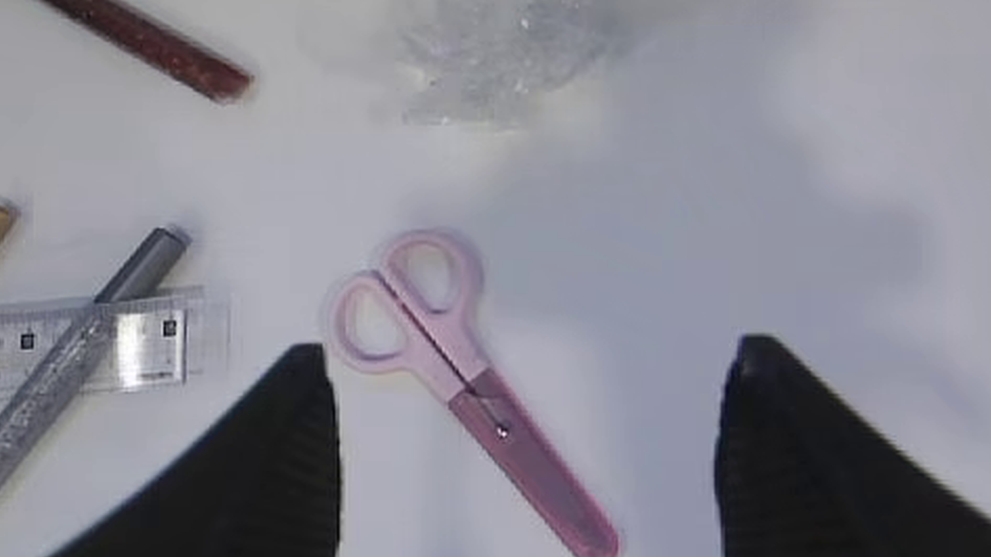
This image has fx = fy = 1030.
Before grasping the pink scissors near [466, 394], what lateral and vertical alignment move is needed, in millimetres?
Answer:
15 mm to the left, then 137 mm down
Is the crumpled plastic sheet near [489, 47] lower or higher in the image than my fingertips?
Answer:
higher
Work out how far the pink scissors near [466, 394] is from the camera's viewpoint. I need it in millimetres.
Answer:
335 mm
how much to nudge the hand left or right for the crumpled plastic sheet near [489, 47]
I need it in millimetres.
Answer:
7 mm to the left
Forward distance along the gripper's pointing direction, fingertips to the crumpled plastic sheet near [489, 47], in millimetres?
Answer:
253 mm
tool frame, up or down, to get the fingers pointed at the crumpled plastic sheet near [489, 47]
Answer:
down
